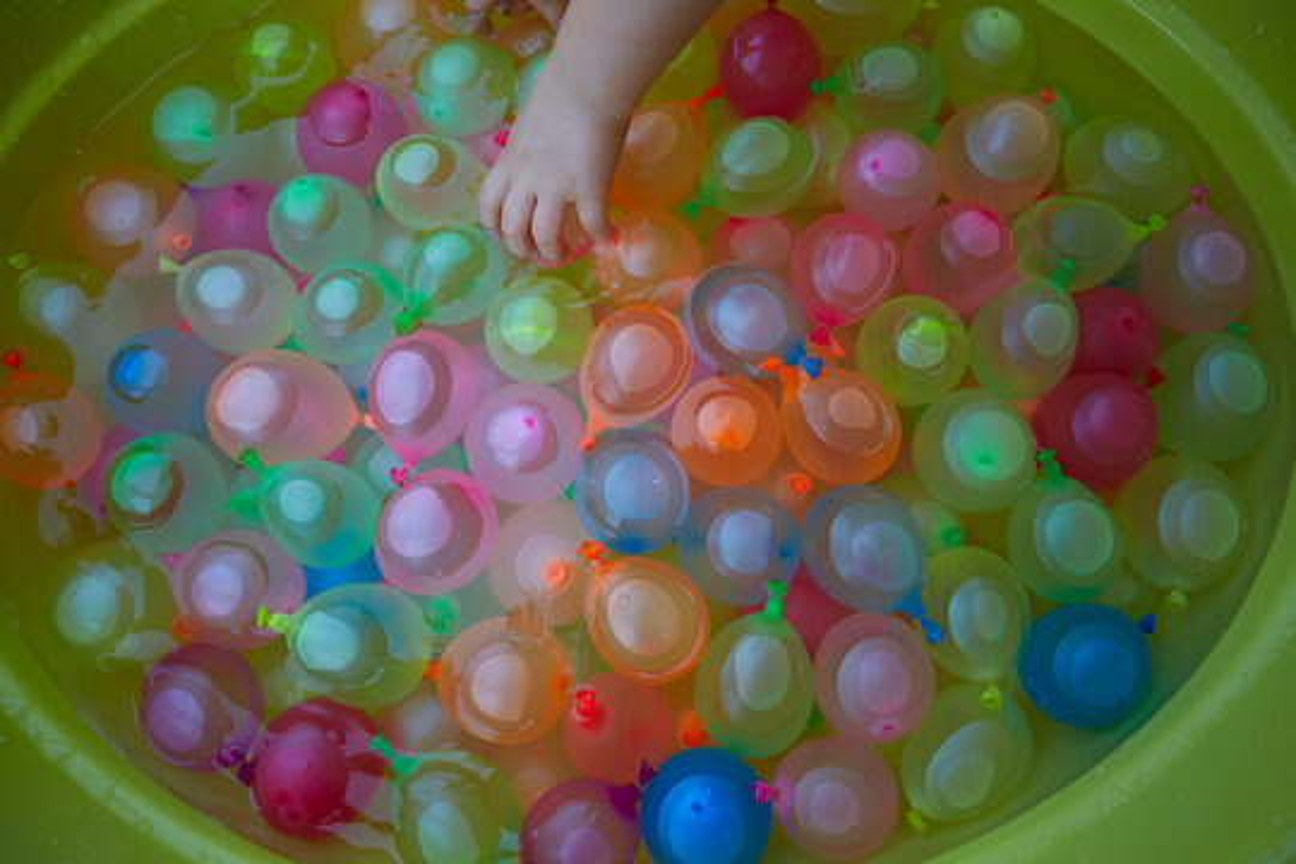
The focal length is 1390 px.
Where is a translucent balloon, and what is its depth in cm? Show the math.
Position in the image: (356, 644)
Endpoints: (258, 622), (430, 651)
Size in pixels = sqrt((430 - 258)^2 + (651 - 622)^2) = 174 px
Actual size ≈ 8.0 cm
Distance = focal length * actual size / size in pixels = 1390 * 8.0 / 174 = 63.9 cm
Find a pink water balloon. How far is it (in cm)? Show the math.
Position in the image: (279, 406)
Endpoints: (207, 404), (356, 411)
Size in pixels = sqrt((356 - 207)^2 + (411 - 404)^2) = 149 px
Actual size ≈ 7.1 cm
Distance = focal length * actual size / size in pixels = 1390 * 7.1 / 149 = 66.2 cm
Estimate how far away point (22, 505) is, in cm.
68.5
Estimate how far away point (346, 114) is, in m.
0.710
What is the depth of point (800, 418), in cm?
66.0
